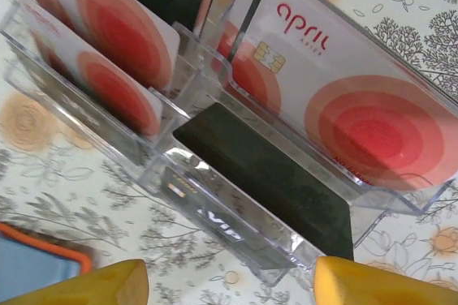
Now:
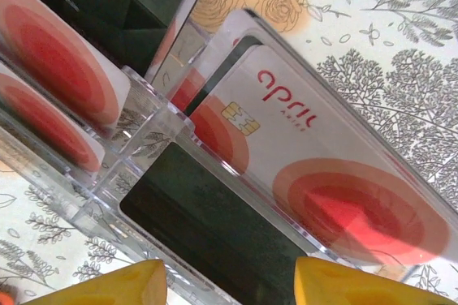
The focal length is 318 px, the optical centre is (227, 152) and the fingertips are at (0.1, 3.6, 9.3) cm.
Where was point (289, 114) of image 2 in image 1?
[306, 41]
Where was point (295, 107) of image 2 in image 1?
[310, 32]
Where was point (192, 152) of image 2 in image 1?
[233, 105]
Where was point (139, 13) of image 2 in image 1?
out of view
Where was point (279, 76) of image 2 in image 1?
[293, 6]
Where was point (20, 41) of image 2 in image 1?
[97, 25]
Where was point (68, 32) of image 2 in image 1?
[132, 3]
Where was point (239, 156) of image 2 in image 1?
[273, 98]
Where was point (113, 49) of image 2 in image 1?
[165, 16]
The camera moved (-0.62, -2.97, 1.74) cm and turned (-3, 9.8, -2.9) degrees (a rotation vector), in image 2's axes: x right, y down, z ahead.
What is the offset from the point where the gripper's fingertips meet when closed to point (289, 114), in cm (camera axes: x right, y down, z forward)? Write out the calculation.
In image 1: (306, 41)
Lens distortion: small
With the camera's turn undone = (306, 41) rotated by (3, -9.8, 2.9) degrees = (257, 28)
Shift in y = 28 - 114 = -86 px
Pixels from centre = 28 - 152 = -124 px
Depth = (focal length * move down - pixels from centre * move ahead) / shift = (318 * (-2.97) - (-124) * 1.74) / (-86) = (-944.46 - (-215.76)) / (-86) = -728.7 / (-86) = 8.5 cm
Right of the camera = (x - centre x) * depth / focal length = (289 - 227) * 8.5 / 318 = 1.7 cm
Down from the camera = (y - centre y) * depth / focal length = (114 - 152) * 8.5 / 318 = -1.0 cm
From the fingertips = (right, down, depth) - fingertips = (1.7, -1.0, 8.5) - (0.1, 3.6, 9.3) = (1.6, -4.6, -0.8) cm
Would closing now pinch that exact spot? no
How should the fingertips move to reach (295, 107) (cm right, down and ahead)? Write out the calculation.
In image 1: (310, 32)
Lens distortion: small
With the camera's turn undone = (310, 32) rotated by (3, -9.8, 2.9) degrees = (261, 20)
Shift in y = 20 - 107 = -87 px
Pixels from centre = 20 - 152 = -132 px
Depth = (focal length * move down - pixels from centre * move ahead) / shift = (318 * (-2.97) - (-132) * 1.74) / (-87) = (-944.46 - (-229.68)) / (-87) = -714.78 / (-87) = 8.2 cm
Right of the camera = (x - centre x) * depth / focal length = (295 - 227) * 8.2 / 318 = 1.8 cm
Down from the camera = (y - centre y) * depth / focal length = (107 - 152) * 8.2 / 318 = -1.2 cm
From the fingertips = (right, down, depth) - fingertips = (1.8, -1.2, 8.2) - (0.1, 3.6, 9.3) = (1.7, -4.8, -1.1) cm
Would closing now pinch that exact spot? no
